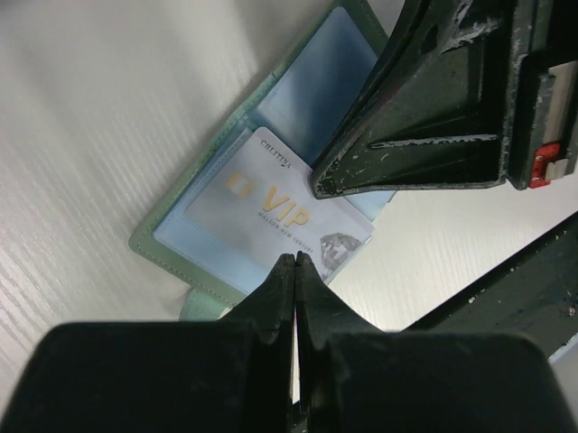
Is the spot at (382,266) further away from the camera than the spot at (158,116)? yes
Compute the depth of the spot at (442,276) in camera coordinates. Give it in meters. 0.249 meters
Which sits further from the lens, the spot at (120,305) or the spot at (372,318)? the spot at (372,318)
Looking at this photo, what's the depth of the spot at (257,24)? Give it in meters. 0.161 meters
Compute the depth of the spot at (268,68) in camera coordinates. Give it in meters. 0.168 meters
